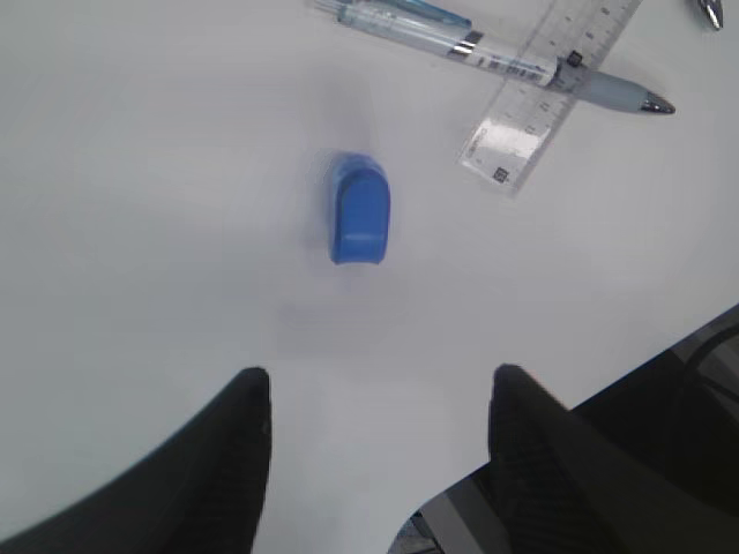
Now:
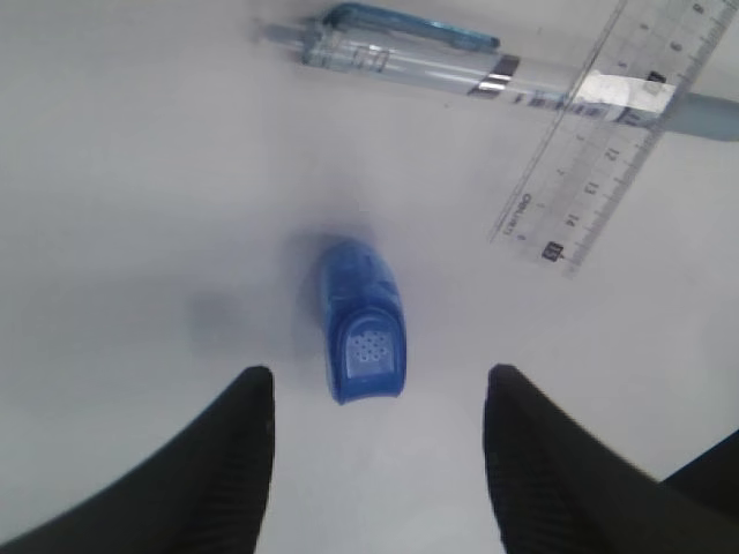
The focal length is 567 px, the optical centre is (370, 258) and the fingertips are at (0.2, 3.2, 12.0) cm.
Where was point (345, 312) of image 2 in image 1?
[349, 180]
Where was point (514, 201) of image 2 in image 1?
[474, 133]
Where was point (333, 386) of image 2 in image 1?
[333, 247]
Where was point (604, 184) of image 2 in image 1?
[539, 128]
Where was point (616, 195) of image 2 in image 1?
[547, 137]
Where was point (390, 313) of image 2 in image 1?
[381, 182]
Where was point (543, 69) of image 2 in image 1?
[498, 42]
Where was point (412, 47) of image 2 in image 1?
[411, 17]
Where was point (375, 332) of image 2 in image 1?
[368, 195]
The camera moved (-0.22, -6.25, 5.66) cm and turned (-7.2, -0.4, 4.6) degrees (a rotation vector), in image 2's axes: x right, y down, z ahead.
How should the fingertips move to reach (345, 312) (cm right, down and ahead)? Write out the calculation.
Match in image 1: (349, 180)
Lens distortion: small
Without the rotation = (349, 180) rotated by (7.2, 0.4, -4.6) degrees = (343, 108)
Shift in y = 108 − 312 = -204 px
Pixels from centre = 108 − 258 = -150 px
Depth = (focal length × move down − pixels from centre × move ahead) / shift = (567 × (-6.25) − (-150) × 5.66) / (-204) = (-3543.75 − (-849)) / (-204) = -2694.75 / (-204) = 13.2 cm
Right of the camera = (x − centre x) × depth / focal length = (345 − 370) × 13.2 / 567 = -0.6 cm
Down from the camera = (y − centre y) × depth / focal length = (312 − 258) × 13.2 / 567 = 1.3 cm
Offset = (right, down, depth) − fingertips = (-0.6, 1.3, 13.2) − (0.2, 3.2, 12.0) = (-0.8, -1.9, 1.2) cm
Between the fingers? no
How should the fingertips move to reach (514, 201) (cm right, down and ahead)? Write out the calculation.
Match in image 1: (474, 133)
Lens distortion: small
Without the rotation = (474, 133) rotated by (7.2, 0.4, -4.6) degrees = (468, 47)
Shift in y = 47 − 201 = -154 px
Pixels from centre = 47 − 258 = -211 px
Depth = (focal length × move down − pixels from centre × move ahead) / shift = (567 × (-6.25) − (-211) × 5.66) / (-154) = (-3543.75 − (-1194.26)) / (-154) = -2349.49 / (-154) = 15.3 cm
Right of the camera = (x − centre x) × depth / focal length = (514 − 370) × 15.3 / 567 = 3.9 cm
Down from the camera = (y − centre y) × depth / focal length = (201 − 258) × 15.3 / 567 = -1.5 cm
Offset = (right, down, depth) − fingertips = (3.9, -1.5, 15.3) − (0.2, 3.2, 12.0) = (3.7, -4.7, 3.3) cm
Between the fingers? no
